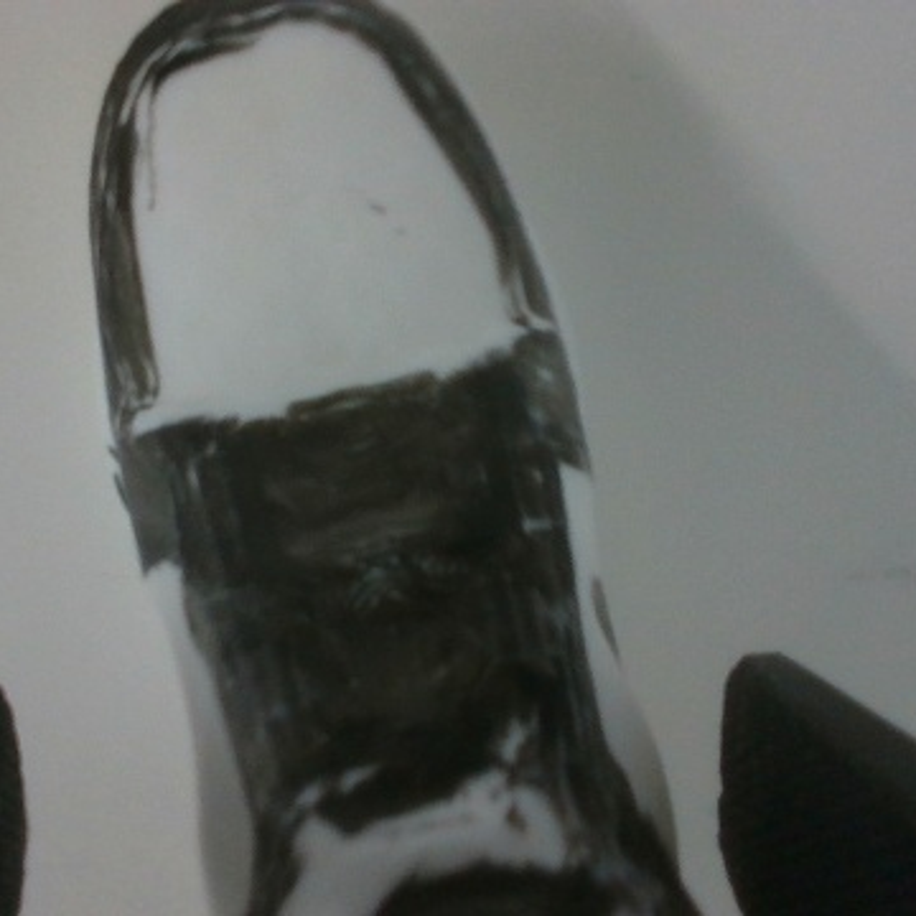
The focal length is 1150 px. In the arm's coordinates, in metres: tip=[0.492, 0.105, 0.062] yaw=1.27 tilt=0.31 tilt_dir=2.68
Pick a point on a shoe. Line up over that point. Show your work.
Shoe: at (342, 403)
Spot straight below the gripper: (394, 740)
Offset right in the image ≈ -0.005 m
Offset up in the image ≈ 0.035 m
Image right, in the arm's axes = (cos(yaw), sin(yaw)) = (cos(1.27), sin(1.27)) = (0.296, 0.955)
Image up, in the arm's axes = (-sin(yaw), cos(yaw)) = (-0.955, 0.296)
Move = offset right × image right + offset up × image up = -0.005 × (0.296, 0.955) + 0.035 × (-0.955, 0.296) = (-0.035, 0.006) m
Target = tip + move = (0.492, 0.105) + (-0.035, 0.006) = (0.457, 0.111) m
Distance to move = √((-0.035)² + 0.006²) = 0.036 m
Lined up before moving (within 0.02 m)? 0.036 ≥ 0.02, so no
